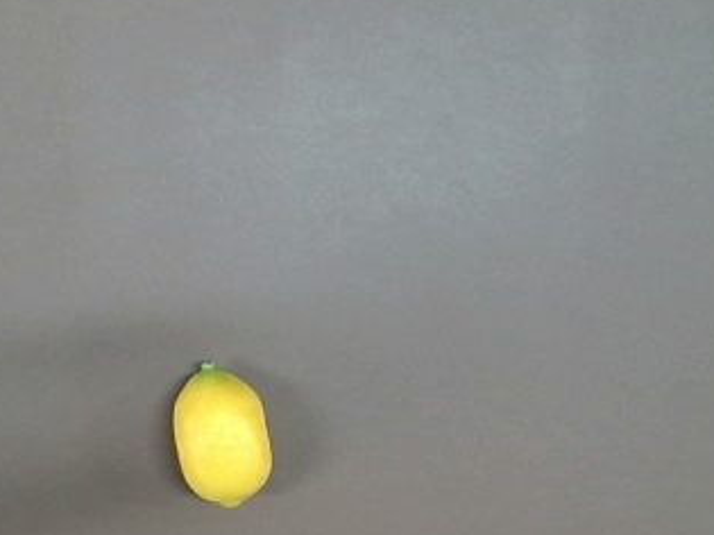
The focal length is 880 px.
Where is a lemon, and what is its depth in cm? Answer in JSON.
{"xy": [221, 427], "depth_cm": 53.6}
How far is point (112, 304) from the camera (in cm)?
58.1
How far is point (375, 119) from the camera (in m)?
0.563
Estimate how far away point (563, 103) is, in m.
0.562
